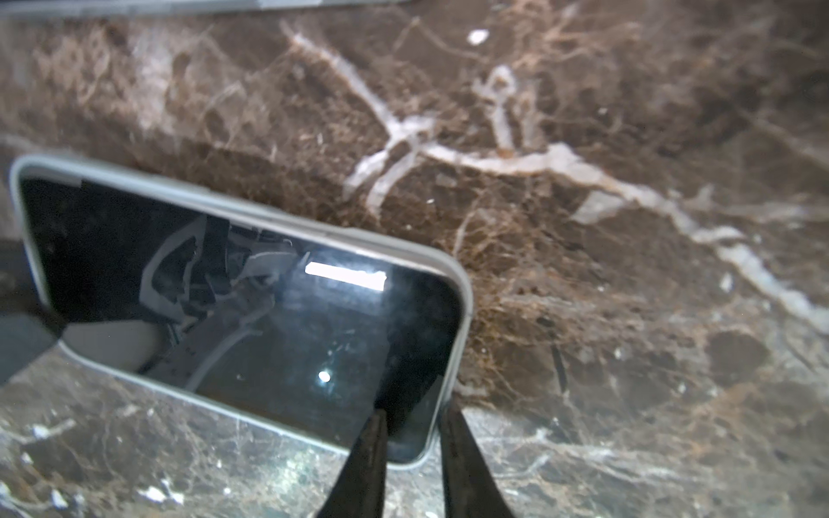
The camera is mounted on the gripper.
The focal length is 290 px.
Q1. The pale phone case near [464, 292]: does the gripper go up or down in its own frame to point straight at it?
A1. up

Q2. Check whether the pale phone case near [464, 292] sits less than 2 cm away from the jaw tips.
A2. no

